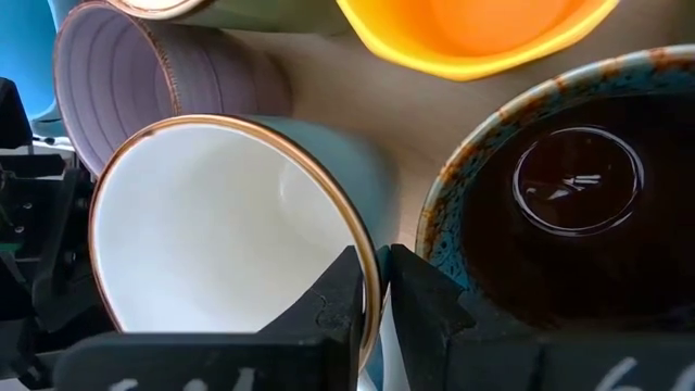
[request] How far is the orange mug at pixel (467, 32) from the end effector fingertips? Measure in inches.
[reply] 5.2 inches.
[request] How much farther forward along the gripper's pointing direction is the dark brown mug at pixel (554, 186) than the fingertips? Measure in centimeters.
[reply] 6.8 centimeters.
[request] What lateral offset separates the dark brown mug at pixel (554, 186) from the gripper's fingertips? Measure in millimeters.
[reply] Right: 93 millimeters.
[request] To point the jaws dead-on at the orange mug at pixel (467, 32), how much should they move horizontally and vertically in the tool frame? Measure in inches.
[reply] Right: 2.0 inches, up: 2.8 inches.
